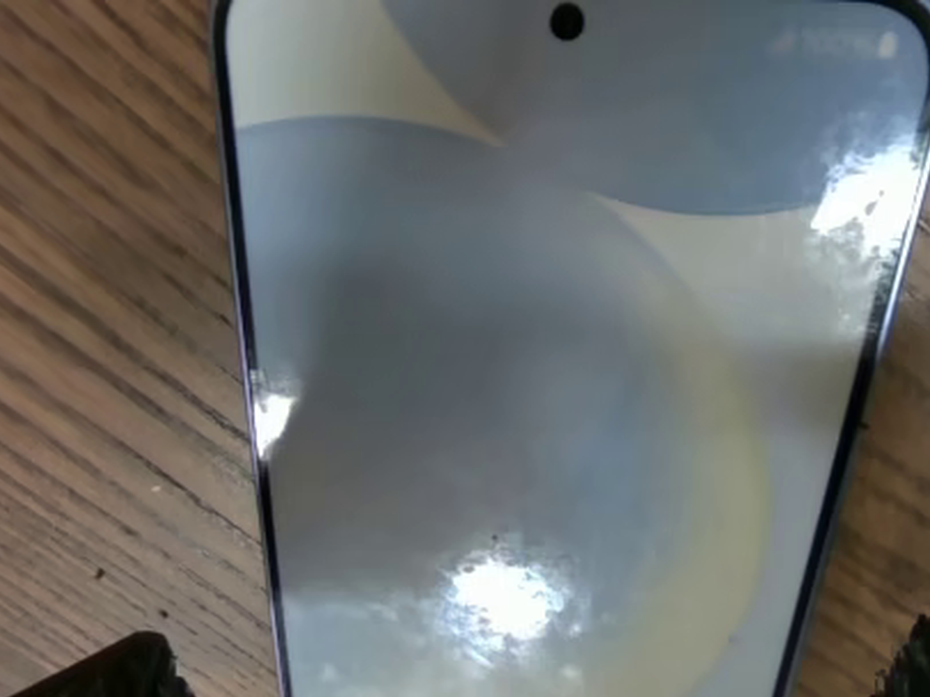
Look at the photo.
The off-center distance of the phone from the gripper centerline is 0.004m to the right.
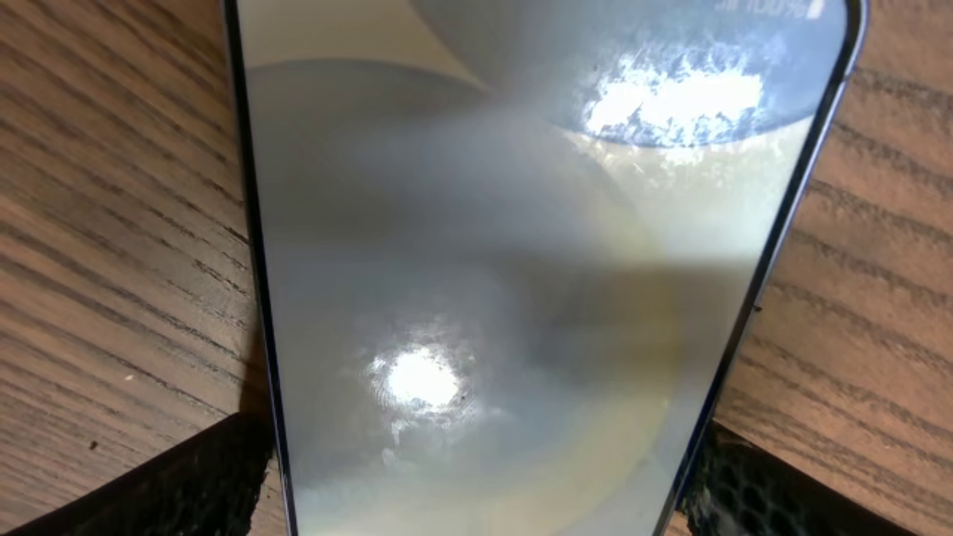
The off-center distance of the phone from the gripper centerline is 0.006m to the right.
